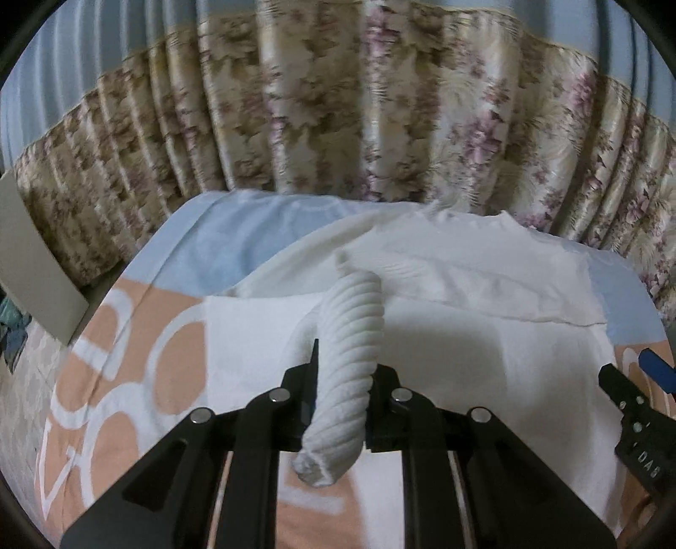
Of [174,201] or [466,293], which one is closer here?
[466,293]

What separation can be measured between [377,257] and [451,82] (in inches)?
17.99

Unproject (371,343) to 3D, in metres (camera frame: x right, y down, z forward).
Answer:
(0.011, 0.023, 0.087)

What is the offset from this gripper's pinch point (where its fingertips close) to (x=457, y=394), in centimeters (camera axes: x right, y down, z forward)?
(10.8, 7.1, 7.0)

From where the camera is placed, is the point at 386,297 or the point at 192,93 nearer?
the point at 386,297

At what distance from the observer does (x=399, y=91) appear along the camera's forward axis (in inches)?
16.73

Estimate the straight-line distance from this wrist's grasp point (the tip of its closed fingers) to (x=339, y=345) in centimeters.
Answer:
4.5

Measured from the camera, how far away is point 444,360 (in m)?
0.226

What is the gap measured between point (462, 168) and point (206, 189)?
66.3 cm

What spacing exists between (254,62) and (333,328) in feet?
2.216

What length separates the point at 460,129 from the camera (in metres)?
0.452

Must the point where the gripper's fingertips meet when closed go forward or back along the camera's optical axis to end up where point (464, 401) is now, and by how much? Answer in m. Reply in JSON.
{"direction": "forward", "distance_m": 0.064}

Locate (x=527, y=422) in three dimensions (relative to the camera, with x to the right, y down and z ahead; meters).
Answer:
(0.179, 0.139, 0.168)

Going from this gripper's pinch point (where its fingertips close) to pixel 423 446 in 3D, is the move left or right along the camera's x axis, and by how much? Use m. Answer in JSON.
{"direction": "right", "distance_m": 0.021}

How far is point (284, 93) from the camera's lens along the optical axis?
0.415 m

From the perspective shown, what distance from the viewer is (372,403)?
74 millimetres

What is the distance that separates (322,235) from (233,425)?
277 millimetres

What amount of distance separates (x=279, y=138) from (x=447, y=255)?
415 mm

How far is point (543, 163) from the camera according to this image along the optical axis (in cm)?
42.1

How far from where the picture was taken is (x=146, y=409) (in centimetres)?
18.1

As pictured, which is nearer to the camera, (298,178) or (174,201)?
(298,178)

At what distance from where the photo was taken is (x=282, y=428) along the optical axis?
0.067 meters

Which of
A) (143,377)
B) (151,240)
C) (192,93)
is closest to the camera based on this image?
(143,377)

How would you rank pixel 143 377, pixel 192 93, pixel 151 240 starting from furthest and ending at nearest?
1. pixel 192 93
2. pixel 151 240
3. pixel 143 377

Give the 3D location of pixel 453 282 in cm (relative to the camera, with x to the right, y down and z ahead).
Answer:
(13.0, 0.6, 27.3)

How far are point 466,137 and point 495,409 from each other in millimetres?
506

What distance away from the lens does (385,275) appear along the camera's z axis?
0.303 m
